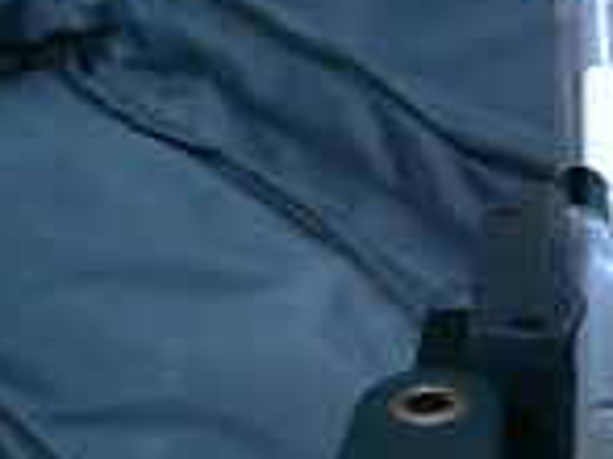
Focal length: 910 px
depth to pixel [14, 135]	29 cm
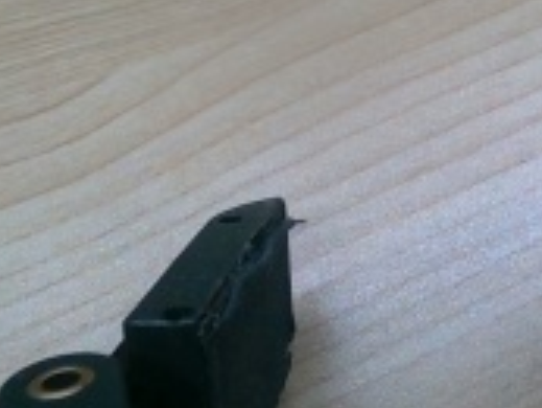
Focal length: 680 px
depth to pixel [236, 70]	14 cm
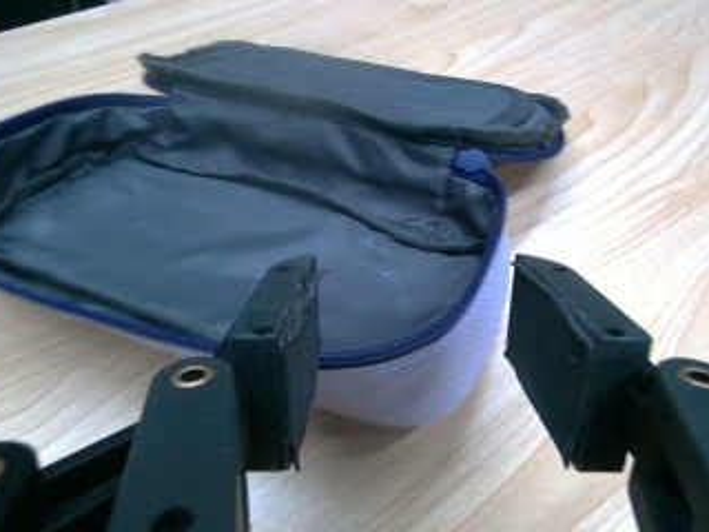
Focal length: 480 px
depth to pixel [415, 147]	21 cm
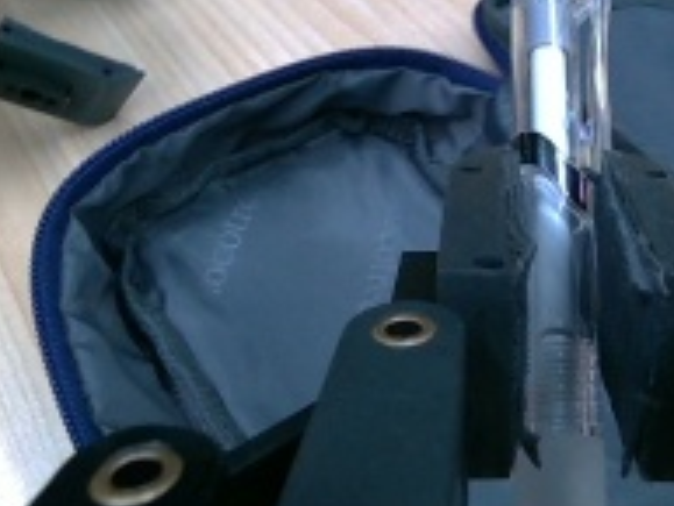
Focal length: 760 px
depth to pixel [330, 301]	21 cm
